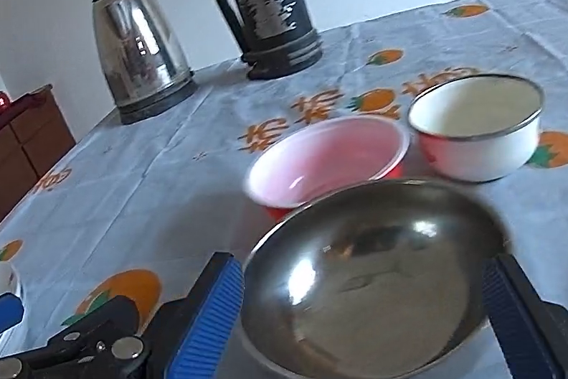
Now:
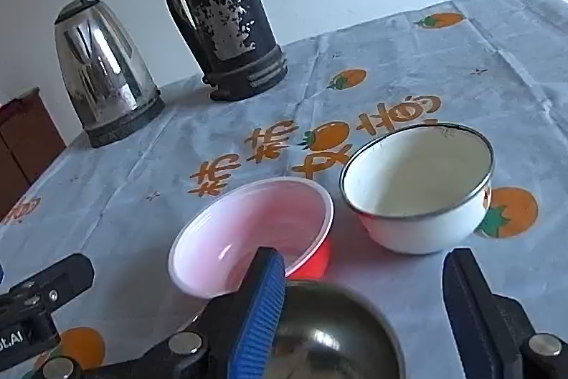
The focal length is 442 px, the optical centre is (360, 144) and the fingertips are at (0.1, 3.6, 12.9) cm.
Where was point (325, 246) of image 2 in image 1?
[399, 167]
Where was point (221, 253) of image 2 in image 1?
[292, 182]
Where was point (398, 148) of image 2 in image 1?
[455, 93]
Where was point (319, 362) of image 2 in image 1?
[418, 252]
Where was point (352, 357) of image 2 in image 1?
[452, 241]
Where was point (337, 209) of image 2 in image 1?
[410, 135]
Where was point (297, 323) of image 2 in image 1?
[396, 217]
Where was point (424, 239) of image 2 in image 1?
[486, 163]
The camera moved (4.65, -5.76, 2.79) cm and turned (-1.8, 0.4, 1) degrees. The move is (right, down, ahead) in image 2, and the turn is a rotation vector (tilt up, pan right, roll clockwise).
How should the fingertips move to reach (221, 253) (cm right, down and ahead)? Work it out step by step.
Match in image 1: (292, 182)
Lens distortion: small
Corrected for the turn = (292, 182) rotated by (1.8, -0.4, -1) degrees = (290, 169)
Shift in y = 169 - 253 = -84 px
Pixels from centre = 169 - 144 = 25 px
Depth = (focal length * move down - pixels from centre * move ahead) / shift = (442 * (-5.76) - 25 * 2.79) / (-84) = (-2545.92 - 69.75) / (-84) = -2615.67 / (-84) = 31.1 cm
Right of the camera: about -10.4 cm
Down from the camera: about 8.1 cm
From the fingertips = (right, down, depth) - fingertips = (-10.4, 8.1, 31.1) - (0.1, 3.6, 12.9) = (-10.5, 4.5, 18.2) cm
Between the fingers? no
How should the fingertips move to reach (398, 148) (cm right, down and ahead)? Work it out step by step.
Match in image 1: (455, 93)
Lens distortion: small
Corrected for the turn = (455, 93) rotated by (1.8, -0.4, -1) degrees = (451, 77)
Shift in y = 77 - 148 = -71 px
Pixels from centre = 77 - 144 = -67 px
Depth = (focal length * move down - pixels from centre * move ahead) / shift = (442 * (-5.76) - (-67) * 2.79) / (-71) = (-2545.92 - (-186.93)) / (-71) = -2358.99 / (-71) = 33.2 cm
Right of the camera = (x - centre x) * depth / focal length = (398 - 360) * 33.2 / 442 = 2.9 cm
Down from the camera = (y - centre y) * depth / focal length = (148 - 144) * 33.2 / 442 = 0.3 cm
From the fingertips = (right, down, depth) - fingertips = (2.9, 0.3, 33.2) - (0.1, 3.6, 12.9) = (2.8, -3.3, 20.3) cm
Between the fingers? no
